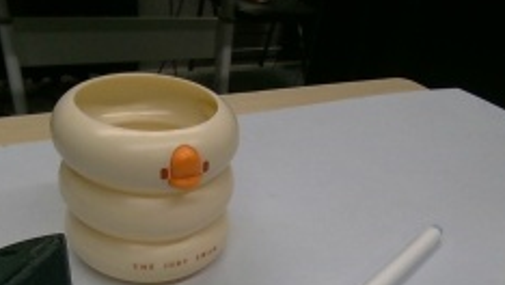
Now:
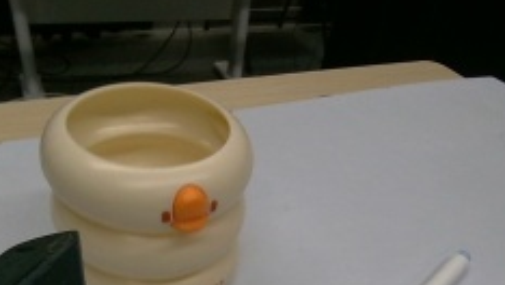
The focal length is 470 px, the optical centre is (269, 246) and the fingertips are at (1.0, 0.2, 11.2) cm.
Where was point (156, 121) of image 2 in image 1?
[151, 109]
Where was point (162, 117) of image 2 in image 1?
[157, 105]
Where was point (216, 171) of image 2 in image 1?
[207, 137]
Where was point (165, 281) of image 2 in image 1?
[163, 243]
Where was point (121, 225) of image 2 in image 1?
[124, 186]
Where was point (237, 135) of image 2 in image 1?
[225, 110]
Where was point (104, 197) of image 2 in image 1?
[109, 159]
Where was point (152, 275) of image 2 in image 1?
[151, 236]
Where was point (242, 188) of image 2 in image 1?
[231, 156]
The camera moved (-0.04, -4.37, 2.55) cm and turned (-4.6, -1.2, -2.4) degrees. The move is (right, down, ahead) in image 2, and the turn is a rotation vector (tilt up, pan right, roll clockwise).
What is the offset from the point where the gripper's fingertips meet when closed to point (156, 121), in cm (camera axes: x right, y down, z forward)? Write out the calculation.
Match in image 1: (151, 109)
Lens distortion: small
Corrected for the turn = (151, 109) rotated by (4.6, 1.2, 2.4) degrees = (165, 63)
Disparity in y = 63 - 121 = -58 px
Pixels from centre = 63 - 246 = -183 px
Depth = (focal length · move down - pixels from centre · move ahead) / disparity = (470 · (-4.37) - (-183) · 2.55) / (-58) = (-2053.9 - (-466.65)) / (-58) = -1587.25 / (-58) = 27.4 cm
Right of the camera = (x - centre x) · depth / focal length = (156 - 269) · 27.4 / 470 = -6.6 cm
Down from the camera = (y - centre y) · depth / focal length = (121 - 246) · 27.4 / 470 = -7.3 cm
From the fingertips = (right, down, depth) - fingertips = (-6.6, -7.3, 27.4) - (1.0, 0.2, 11.2) = (-7.6, -7.5, 16.2) cm
Between the fingers? no
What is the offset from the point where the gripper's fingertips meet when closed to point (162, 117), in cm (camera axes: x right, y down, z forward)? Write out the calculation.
Match in image 1: (157, 105)
Lens distortion: small
Corrected for the turn = (157, 105) rotated by (4.6, 1.2, 2.4) degrees = (171, 59)
Disparity in y = 59 - 117 = -58 px
Pixels from centre = 59 - 246 = -187 px
Depth = (focal length · move down - pixels from centre · move ahead) / disparity = (470 · (-4.37) - (-187) · 2.55) / (-58) = (-2053.9 - (-476.85)) / (-58) = -1577.05 / (-58) = 27.2 cm
Right of the camera = (x - centre x) · depth / focal length = (162 - 269) · 27.2 / 470 = -6.2 cm
Down from the camera = (y - centre y) · depth / focal length = (117 - 246) · 27.2 / 470 = -7.5 cm
From the fingertips = (right, down, depth) - fingertips = (-6.2, -7.5, 27.2) - (1.0, 0.2, 11.2) = (-7.2, -7.7, 16.0) cm
Between the fingers? no
